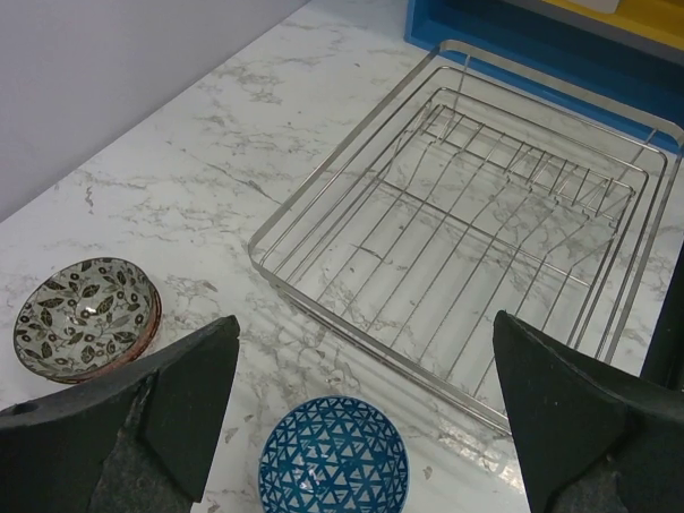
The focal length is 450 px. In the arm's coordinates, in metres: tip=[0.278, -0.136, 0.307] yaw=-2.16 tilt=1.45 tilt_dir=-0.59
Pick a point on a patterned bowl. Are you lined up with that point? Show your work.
Patterned bowl: at (333, 466)
Where the gripper would land, going straight down: (372, 462)
Offset right in the picture ≈ -0.035 m
Offset up in the picture ≈ -0.002 m
Picture right, in the arm's axes = (cos(yaw), sin(yaw)) = (cos(-2.16), sin(-2.16)) = (-0.556, -0.831)
Picture up, in the arm's axes = (-sin(yaw), cos(yaw)) = (0.831, -0.556)
Move = offset right · picture right + offset up · picture up = -0.035 · (-0.556, -0.831) + (-0.002) · (0.831, -0.556) = (0.018, 0.030) m
Goal = tip + move = (0.278, -0.136) + (0.018, 0.030) = (0.296, -0.106) m
Length of the move = √(0.018² + 0.030²) = 0.035 m
Lined up (within 0.02 m)? 0.035 ≥ 0.02, so no
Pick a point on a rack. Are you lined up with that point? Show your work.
Rack: at (461, 207)
Where the gripper would land, going straight down: (372, 462)
Offset right in the picture ≈ 0.114 m
Offset up in the picture ≈ 0.300 m
Picture right, in the arm's axes = (cos(yaw), sin(yaw)) = (cos(-2.16), sin(-2.16)) = (-0.556, -0.831)
Picture up, in the arm's axes = (-sin(yaw), cos(yaw)) = (0.831, -0.556)
Move = offset right · picture right + offset up · picture up = 0.114 · (-0.556, -0.831) + 0.300 · (0.831, -0.556) = (0.186, -0.262) m
Goal = tip + move = (0.278, -0.136) + (0.186, -0.262) = (0.464, -0.398) m
Length of the move = √(0.186² + (-0.262)²) = 0.321 m
Lined up (within 0.02 m)? 0.321 ≥ 0.02, so no
